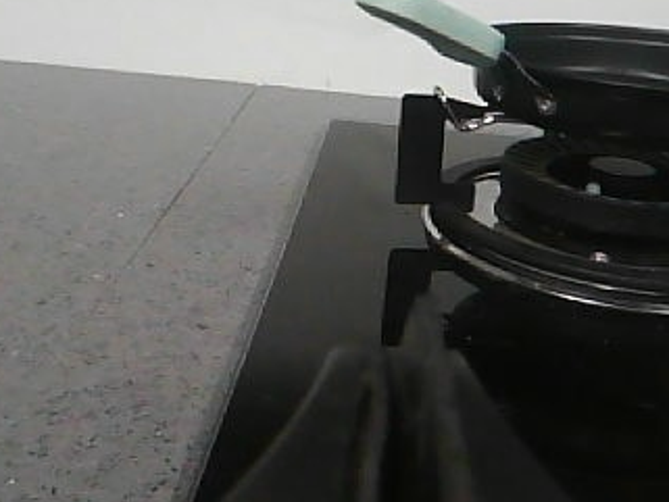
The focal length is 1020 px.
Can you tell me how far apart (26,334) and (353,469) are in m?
0.29

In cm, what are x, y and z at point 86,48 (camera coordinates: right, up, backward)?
(-17.8, 14.6, -74.6)

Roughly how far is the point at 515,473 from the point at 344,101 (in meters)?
0.64

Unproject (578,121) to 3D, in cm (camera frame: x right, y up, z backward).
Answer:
(9.3, 4.9, -38.4)

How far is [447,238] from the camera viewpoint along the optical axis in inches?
17.51

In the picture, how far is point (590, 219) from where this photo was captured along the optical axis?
1.371 ft

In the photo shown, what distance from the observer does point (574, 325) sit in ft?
1.25

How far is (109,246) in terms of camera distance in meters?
0.44

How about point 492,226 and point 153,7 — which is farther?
point 153,7

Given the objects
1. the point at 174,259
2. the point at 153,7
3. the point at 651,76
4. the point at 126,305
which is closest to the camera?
the point at 126,305

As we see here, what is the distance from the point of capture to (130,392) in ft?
1.08

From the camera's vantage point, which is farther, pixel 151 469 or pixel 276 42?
pixel 276 42

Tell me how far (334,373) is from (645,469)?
0.668 feet

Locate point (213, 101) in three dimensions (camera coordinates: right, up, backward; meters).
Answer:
(-0.081, 0.101, -0.691)

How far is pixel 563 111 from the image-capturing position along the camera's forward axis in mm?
386

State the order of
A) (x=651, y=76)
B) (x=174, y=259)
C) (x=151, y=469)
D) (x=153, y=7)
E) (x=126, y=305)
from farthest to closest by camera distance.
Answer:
(x=153, y=7)
(x=651, y=76)
(x=174, y=259)
(x=126, y=305)
(x=151, y=469)

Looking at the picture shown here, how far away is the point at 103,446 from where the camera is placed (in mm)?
301

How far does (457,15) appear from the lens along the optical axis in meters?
0.36

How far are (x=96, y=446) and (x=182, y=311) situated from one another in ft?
0.30

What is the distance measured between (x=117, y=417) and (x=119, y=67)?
479mm

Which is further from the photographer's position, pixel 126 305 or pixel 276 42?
pixel 276 42

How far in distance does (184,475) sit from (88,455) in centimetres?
2.9

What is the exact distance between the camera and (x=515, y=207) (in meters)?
0.45
